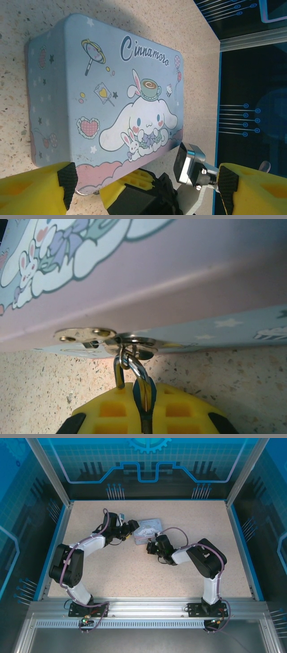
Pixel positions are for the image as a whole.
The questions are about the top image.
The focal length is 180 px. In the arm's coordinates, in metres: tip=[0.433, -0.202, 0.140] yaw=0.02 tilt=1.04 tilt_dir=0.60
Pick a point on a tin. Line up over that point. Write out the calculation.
Tin: at (89, 89)
Spot straight below the gripper: (86, 156)
Offset right in the image ≈ 0.001 m
Offset up in the image ≈ 0.048 m
Image right, in the arm's axes = (cos(yaw), sin(yaw)) = (cos(0.02), sin(0.02)) = (1.000, 0.020)
Image up, in the arm's axes = (-sin(yaw), cos(yaw)) = (-0.020, 1.000)
Move = offset right × image right + offset up × image up = 0.001 × (1.000, 0.020) + 0.048 × (-0.020, 1.000) = (0.000, 0.048) m
Target = tip + move = (0.433, -0.202) + (0.000, 0.048) = (0.433, -0.154) m
Distance to move = √(0.000² + 0.048²) = 0.048 m
Lined up to begin with (within 0.02 m)? 0.048 ≥ 0.02, so no
